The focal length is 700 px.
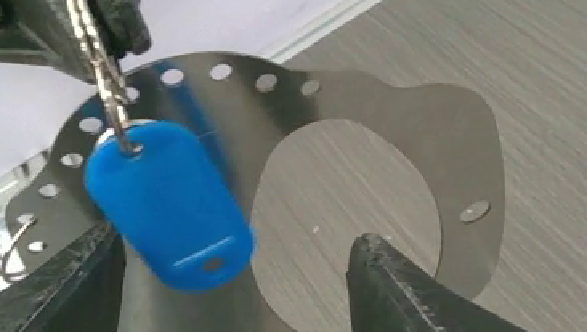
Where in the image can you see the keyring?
(409, 140)

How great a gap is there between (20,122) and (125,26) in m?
0.729

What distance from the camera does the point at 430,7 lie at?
2.564 ft

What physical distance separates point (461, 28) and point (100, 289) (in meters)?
0.676

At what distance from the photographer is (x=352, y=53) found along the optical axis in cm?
77.5

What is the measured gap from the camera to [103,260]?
13.2 centimetres

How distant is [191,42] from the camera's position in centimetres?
83.4

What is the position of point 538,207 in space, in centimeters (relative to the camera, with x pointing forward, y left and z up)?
(59.9, -20.5, -3.5)

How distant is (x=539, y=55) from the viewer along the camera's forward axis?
0.697 meters

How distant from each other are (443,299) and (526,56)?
0.643 m

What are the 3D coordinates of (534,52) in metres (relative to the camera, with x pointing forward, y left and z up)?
(0.701, -0.237, 0.112)

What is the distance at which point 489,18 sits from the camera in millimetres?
744

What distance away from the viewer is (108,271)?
13.6 centimetres

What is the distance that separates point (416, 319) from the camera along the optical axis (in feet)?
0.319

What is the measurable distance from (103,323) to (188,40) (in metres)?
0.726
